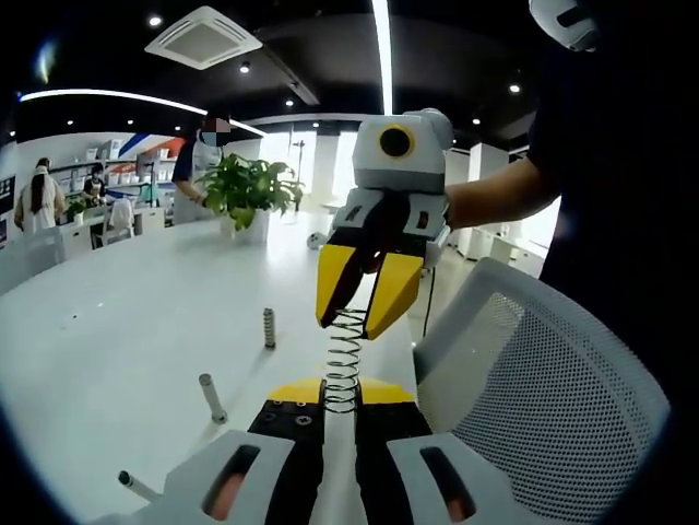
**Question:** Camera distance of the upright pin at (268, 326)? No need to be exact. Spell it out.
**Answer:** Twenty-eight centimetres

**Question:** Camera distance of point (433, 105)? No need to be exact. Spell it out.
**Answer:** Three hundred thirty-eight centimetres

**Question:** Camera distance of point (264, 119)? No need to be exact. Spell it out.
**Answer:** Four hundred forty-three centimetres

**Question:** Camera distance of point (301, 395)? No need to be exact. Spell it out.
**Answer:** Nine centimetres

